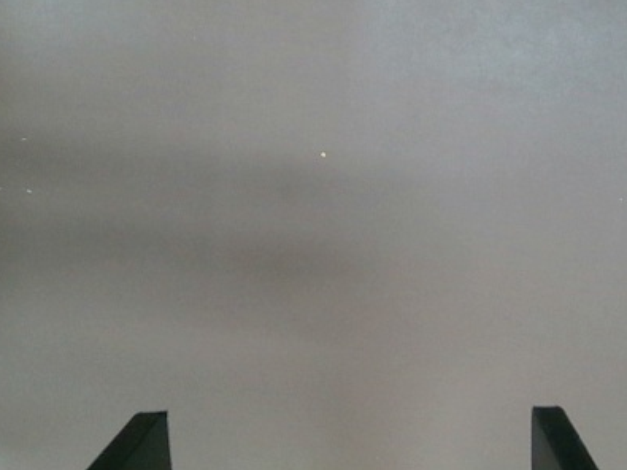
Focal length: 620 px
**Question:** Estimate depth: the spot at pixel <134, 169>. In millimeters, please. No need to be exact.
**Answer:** 668 mm

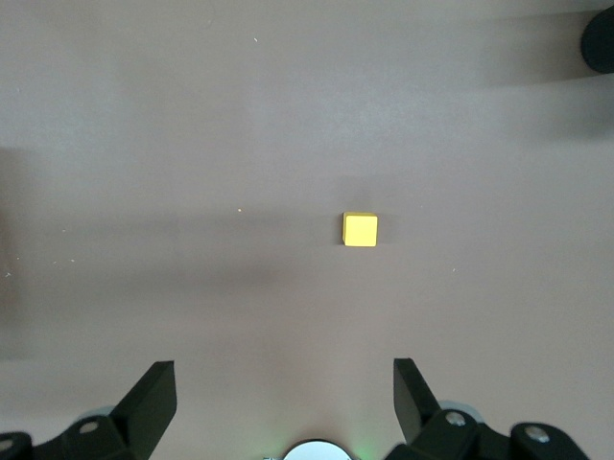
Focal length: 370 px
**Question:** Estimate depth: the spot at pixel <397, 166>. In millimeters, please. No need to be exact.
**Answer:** 623 mm

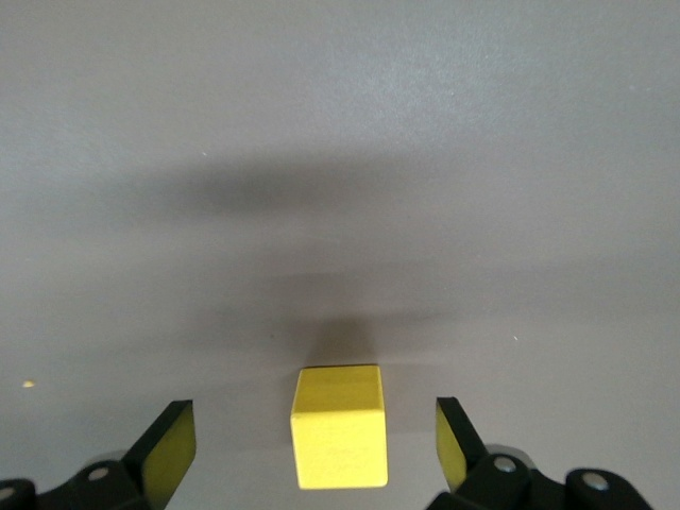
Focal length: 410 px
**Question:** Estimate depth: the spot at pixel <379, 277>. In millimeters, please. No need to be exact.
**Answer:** 244 mm

